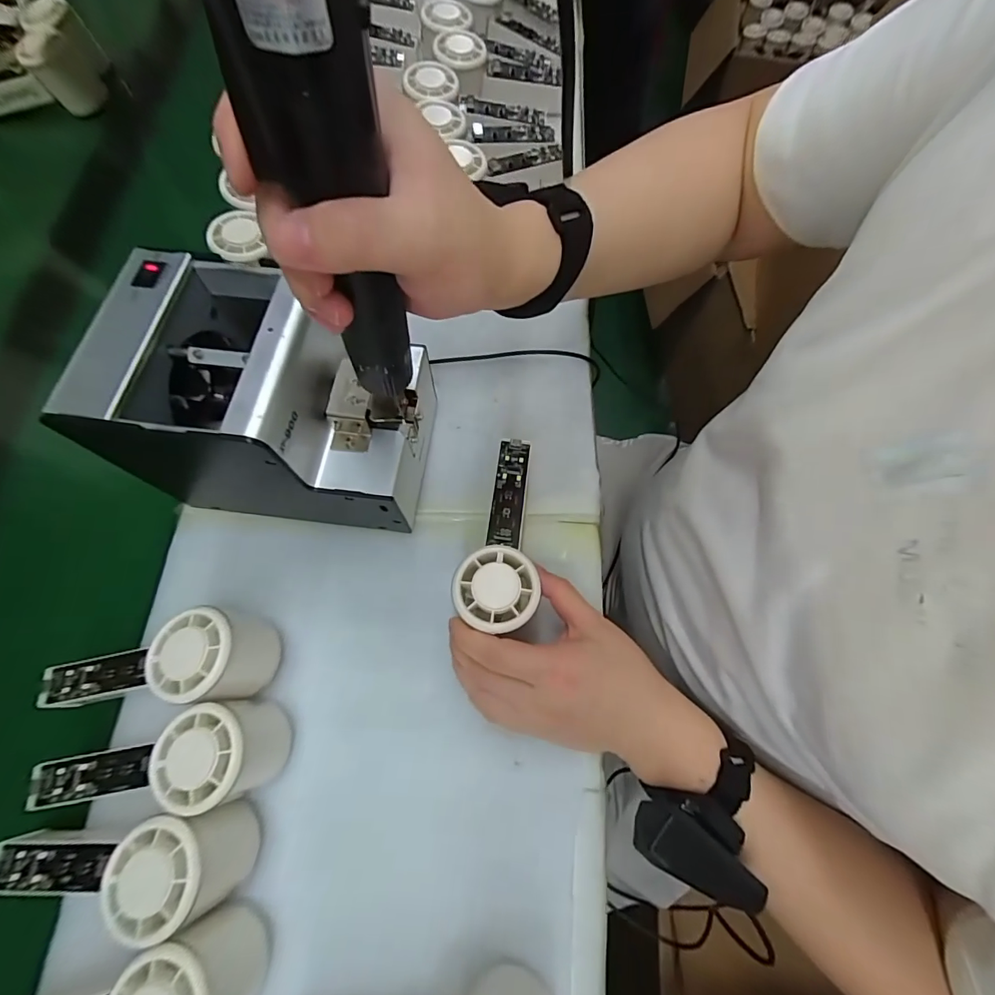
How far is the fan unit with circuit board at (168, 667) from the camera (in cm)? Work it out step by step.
Edge pixels: (44, 670), (282, 646)
Physical span ~ 16.2 cm
Span in pixels = sqrt((282 - 44)**2 + (670 - 646)**2) = 239 px
Focal length ~ 450 px
Distance = focal length * physical span / span in pixels = 450 * 16.2 / 239 = 30.5 cm
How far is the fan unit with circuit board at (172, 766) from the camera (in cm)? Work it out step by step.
Edge pixels: (28, 811), (286, 712)
Physical span ~ 18.0 cm
Span in pixels = sqrt((286 - 28)**2 + (811 - 712)**2) = 276 px
Distance = focal length * physical span / span in pixels = 450 * 18.0 / 276 = 29.3 cm
